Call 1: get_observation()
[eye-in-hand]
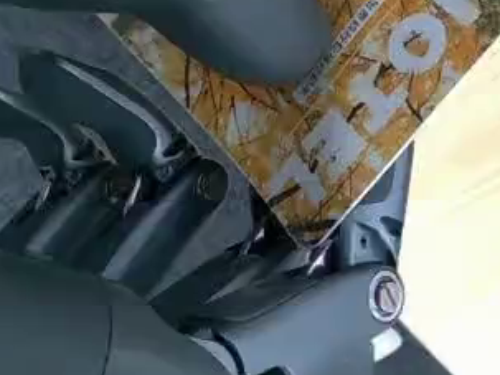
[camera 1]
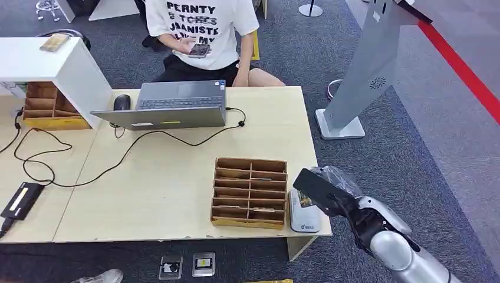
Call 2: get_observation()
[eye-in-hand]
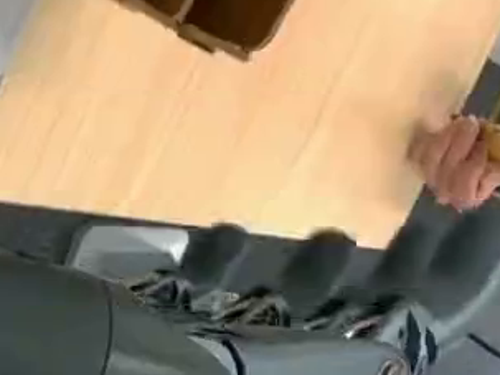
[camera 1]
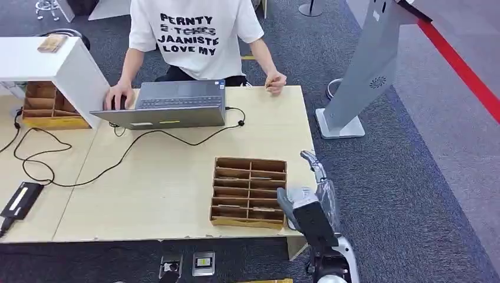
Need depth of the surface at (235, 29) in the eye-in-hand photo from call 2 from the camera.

299 millimeters.

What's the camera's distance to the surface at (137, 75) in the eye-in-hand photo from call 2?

Close to 426 millimeters.

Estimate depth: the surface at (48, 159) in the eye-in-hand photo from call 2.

It's 412 millimeters away.

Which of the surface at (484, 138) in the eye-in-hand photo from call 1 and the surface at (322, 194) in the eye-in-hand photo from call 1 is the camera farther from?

That's the surface at (484, 138) in the eye-in-hand photo from call 1.

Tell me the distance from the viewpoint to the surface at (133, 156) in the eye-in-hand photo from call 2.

Around 452 millimeters.

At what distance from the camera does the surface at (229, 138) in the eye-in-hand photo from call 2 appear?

About 503 millimeters from the camera.

